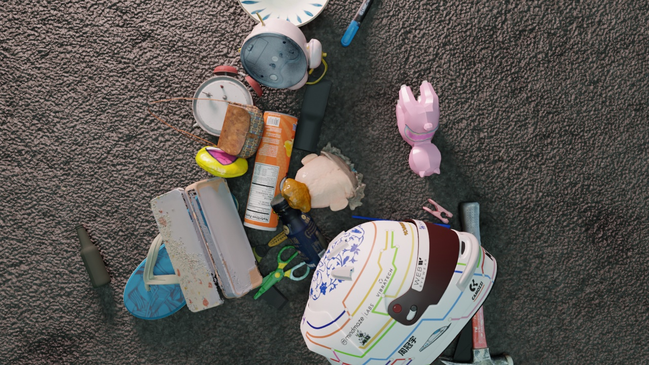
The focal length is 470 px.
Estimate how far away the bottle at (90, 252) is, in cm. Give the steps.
Edge pixels: (78, 224), (103, 285)
Real size across the line of sight ≈ 12.3 cm
Size in the image = √((103 - 78)² + (285 - 224)²) = 66 px
Depth = focal length · real size / size in the image = 470 · 12.3 / 66 = 87.6 cm
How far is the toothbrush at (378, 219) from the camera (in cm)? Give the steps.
Edge pixels: (352, 216), (450, 226)
Real size across the line of sight ≈ 18.7 cm
Size in the image = √((450 - 352)² + (226 - 216)²) = 99 px
Depth = focal length · real size / size in the image = 470 · 18.7 / 99 = 88.8 cm
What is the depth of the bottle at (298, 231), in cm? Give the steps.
Edge pixels: (276, 195), (320, 259)
Real size across the line of sight ≈ 14.0 cm
Size in the image = √((320 - 276)² + (259 - 195)²) = 78 px
Depth = focal length · real size / size in the image = 470 · 14.0 / 78 = 84.4 cm
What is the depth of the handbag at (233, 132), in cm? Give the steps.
Edge pixels: (149, 111), (261, 139)
Real size across the line of sight ≈ 19.8 cm
Size in the image = √((261 - 149)² + (139 - 111)²) = 115 px
Depth = focal length · real size / size in the image = 470 · 19.8 / 115 = 80.9 cm
